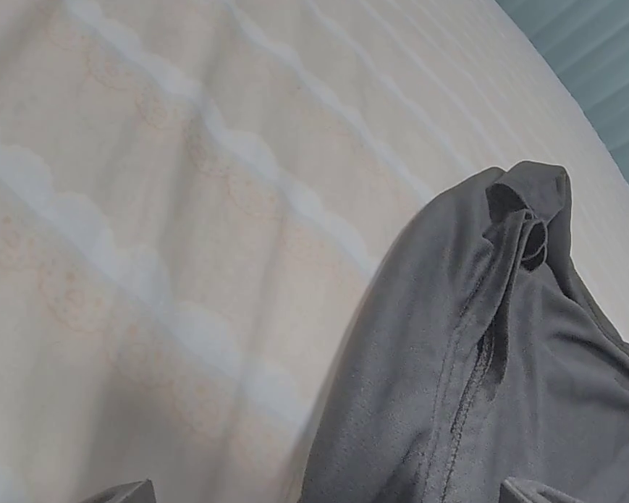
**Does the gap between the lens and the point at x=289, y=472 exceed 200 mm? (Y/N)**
N.

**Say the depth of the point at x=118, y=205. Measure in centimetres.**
11.9

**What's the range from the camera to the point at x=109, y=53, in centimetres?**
14.4

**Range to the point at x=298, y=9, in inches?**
9.4

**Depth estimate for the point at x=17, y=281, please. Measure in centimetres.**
9.2

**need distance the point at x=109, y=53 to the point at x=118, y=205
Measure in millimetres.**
78

